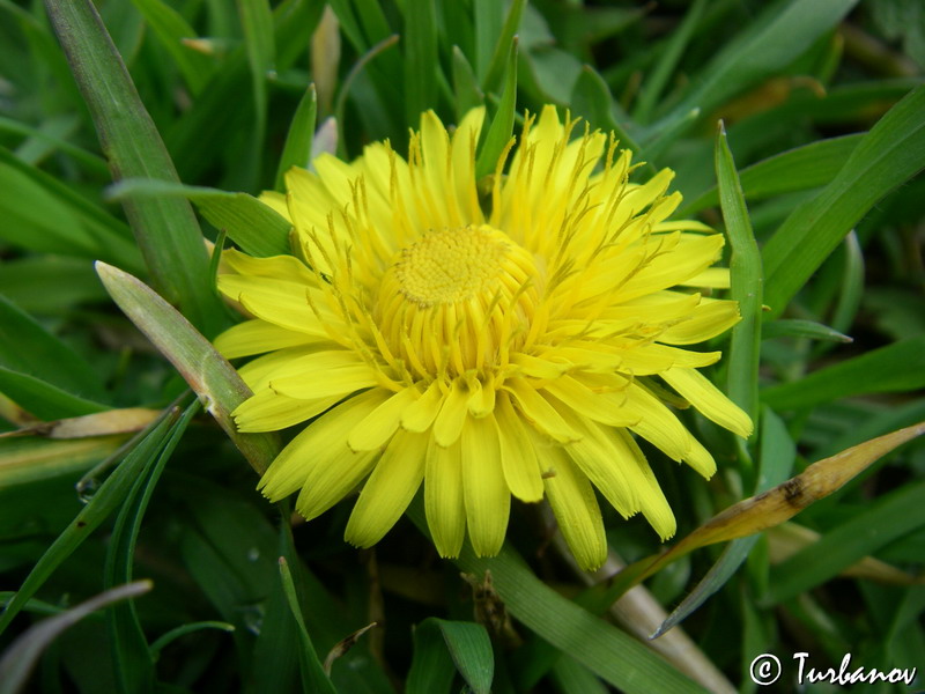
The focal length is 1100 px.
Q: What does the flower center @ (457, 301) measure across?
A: Close to 11 mm.
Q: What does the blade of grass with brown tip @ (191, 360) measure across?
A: Close to 3 mm.
